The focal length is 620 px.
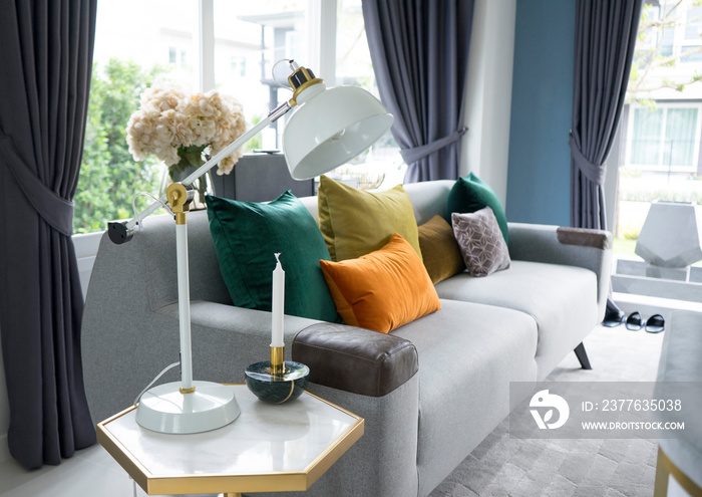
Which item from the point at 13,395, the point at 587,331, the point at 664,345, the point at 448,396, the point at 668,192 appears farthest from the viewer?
the point at 668,192

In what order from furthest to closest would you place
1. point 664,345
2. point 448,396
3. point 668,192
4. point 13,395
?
point 668,192
point 13,395
point 448,396
point 664,345

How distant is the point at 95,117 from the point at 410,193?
4.87 ft

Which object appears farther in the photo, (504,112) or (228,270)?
(504,112)

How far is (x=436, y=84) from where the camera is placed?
424 cm

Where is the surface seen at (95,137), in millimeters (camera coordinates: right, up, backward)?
(-1032, 450, -2523)

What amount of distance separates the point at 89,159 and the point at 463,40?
270cm

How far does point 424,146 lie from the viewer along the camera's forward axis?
167 inches

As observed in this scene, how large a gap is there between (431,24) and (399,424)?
10.8ft

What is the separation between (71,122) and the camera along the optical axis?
2180 mm

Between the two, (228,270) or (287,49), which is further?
(287,49)

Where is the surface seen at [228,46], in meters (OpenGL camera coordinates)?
(-0.61, 1.00, -3.10)

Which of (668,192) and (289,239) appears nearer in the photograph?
(289,239)

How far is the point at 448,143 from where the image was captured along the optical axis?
427 cm

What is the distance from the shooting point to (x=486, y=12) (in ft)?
13.7

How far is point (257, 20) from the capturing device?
3.27 metres

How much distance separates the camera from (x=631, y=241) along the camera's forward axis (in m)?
4.36

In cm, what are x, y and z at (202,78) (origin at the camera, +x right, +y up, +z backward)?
(-69, 79, -291)

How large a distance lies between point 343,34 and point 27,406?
9.10 feet

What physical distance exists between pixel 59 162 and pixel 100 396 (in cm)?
82

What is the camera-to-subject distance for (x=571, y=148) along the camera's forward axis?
169 inches

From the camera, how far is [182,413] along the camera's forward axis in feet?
4.00

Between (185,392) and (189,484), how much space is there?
247 millimetres
